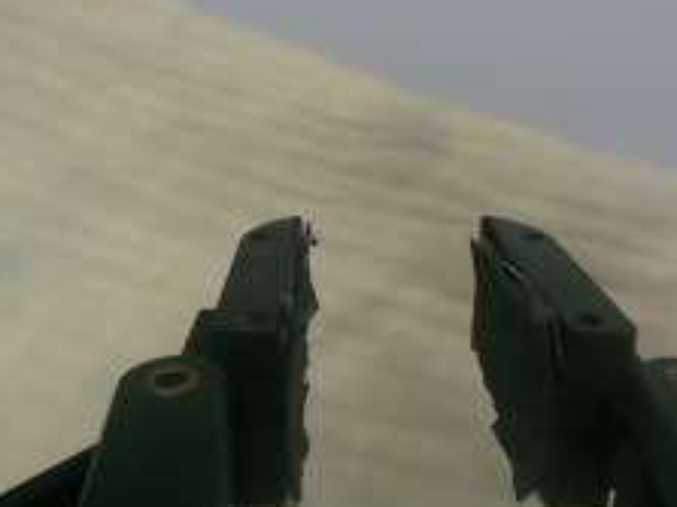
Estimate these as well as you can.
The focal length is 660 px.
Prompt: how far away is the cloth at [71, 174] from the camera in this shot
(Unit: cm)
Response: approx. 17.6 centimetres

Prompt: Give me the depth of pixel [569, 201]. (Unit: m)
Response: approx. 0.162 metres

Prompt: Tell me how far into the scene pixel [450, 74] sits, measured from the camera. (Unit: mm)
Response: approx. 183 millimetres

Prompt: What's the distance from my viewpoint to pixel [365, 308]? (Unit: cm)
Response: approx. 15.3 centimetres

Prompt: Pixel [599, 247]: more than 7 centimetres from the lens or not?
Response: yep

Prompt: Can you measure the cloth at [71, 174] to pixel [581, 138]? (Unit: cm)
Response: approx. 13.5 centimetres

